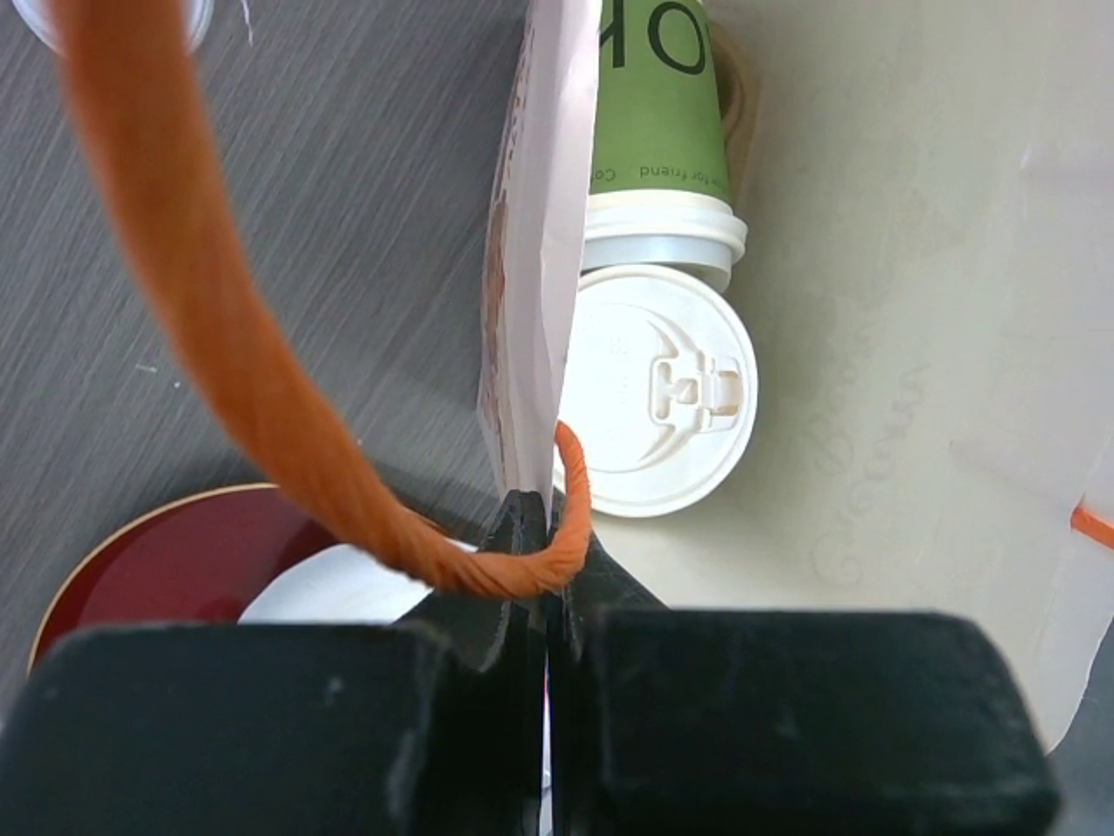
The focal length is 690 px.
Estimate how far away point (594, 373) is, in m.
0.237
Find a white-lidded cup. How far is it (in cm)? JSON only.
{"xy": [658, 399], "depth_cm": 23.6}
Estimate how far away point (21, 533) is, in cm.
38.4
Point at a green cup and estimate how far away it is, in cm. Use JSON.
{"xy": [658, 138], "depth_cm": 24.8}
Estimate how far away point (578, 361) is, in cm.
23.8
